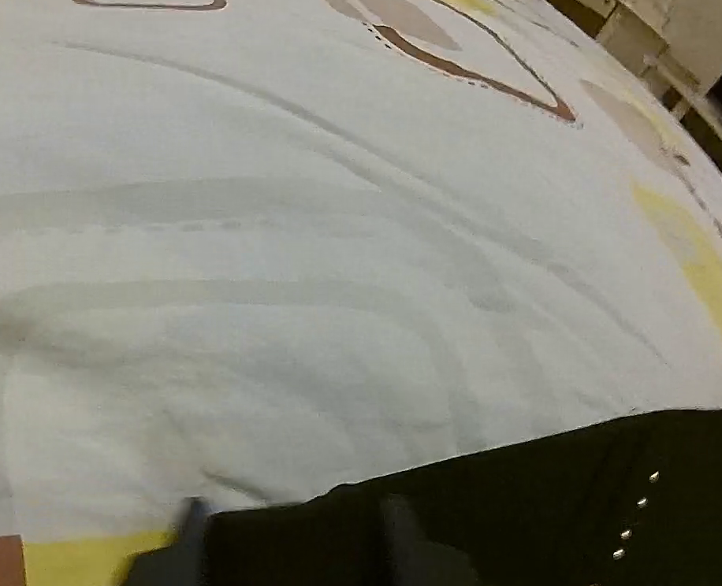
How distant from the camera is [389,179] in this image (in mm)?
221

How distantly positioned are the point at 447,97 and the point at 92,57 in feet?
0.74

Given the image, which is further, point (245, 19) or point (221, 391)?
point (245, 19)

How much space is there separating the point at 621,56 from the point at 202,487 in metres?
2.56

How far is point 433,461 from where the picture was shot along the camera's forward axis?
0.465 feet

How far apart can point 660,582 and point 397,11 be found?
0.49 m

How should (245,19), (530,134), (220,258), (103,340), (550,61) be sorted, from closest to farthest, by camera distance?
(103,340) < (220,258) < (245,19) < (530,134) < (550,61)

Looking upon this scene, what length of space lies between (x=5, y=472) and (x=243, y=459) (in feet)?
0.21

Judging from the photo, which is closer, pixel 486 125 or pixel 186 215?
pixel 186 215

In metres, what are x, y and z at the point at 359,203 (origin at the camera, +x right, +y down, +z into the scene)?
(0.000, -0.038, 0.201)

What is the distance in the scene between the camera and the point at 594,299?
0.24 meters

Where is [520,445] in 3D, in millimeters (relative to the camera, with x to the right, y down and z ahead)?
(52, 47, 144)

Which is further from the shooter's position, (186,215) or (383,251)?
(383,251)

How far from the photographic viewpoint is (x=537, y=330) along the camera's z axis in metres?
0.20

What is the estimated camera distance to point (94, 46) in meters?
0.21

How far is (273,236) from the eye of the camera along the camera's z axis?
171 mm

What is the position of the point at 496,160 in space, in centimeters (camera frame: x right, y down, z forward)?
(8.5, -8.4, 28.5)

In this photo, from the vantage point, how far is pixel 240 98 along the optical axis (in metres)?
0.22

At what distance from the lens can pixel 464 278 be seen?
20.0cm

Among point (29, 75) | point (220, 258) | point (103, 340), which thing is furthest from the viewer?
point (29, 75)

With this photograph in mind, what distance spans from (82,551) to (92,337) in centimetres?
6.0

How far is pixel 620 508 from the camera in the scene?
138mm

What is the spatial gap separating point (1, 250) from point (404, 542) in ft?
0.48
